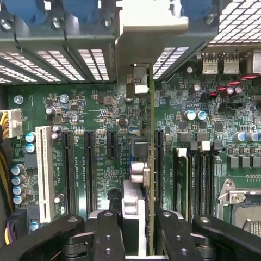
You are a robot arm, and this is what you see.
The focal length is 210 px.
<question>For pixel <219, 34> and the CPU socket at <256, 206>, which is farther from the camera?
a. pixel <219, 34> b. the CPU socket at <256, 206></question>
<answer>b</answer>
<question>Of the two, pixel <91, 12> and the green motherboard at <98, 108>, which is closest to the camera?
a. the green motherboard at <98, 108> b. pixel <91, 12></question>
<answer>b</answer>
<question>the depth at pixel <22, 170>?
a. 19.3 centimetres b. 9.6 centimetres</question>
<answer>a</answer>
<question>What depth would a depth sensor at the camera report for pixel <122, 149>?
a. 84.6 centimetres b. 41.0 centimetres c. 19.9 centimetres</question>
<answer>c</answer>
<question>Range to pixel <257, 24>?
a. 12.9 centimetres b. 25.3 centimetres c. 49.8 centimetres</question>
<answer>a</answer>
